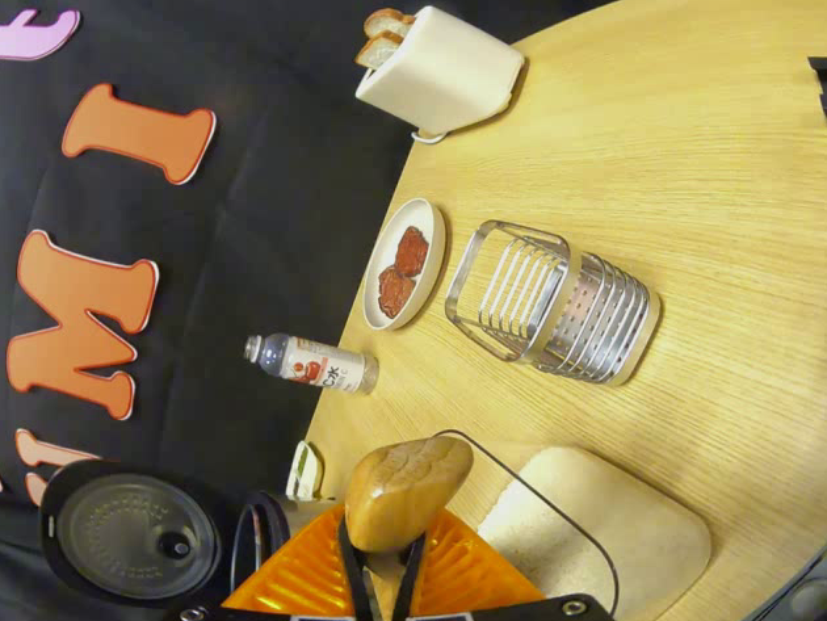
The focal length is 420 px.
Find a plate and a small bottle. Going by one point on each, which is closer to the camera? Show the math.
Plate: at (416, 214), depth ≈ 61.3 cm
Small bottle: at (305, 361), depth ≈ 55.5 cm
Comparison: 55.5 < 61.3
Closer: small bottle
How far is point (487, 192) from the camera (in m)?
0.476
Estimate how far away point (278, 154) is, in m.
0.715
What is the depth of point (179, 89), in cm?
61.5
